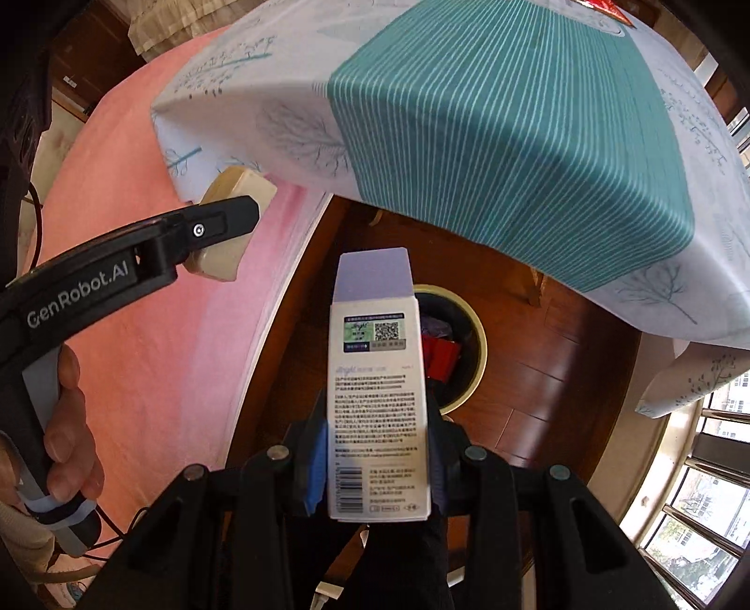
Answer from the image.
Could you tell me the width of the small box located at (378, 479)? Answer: About 35 mm.
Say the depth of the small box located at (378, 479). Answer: About 87 mm.
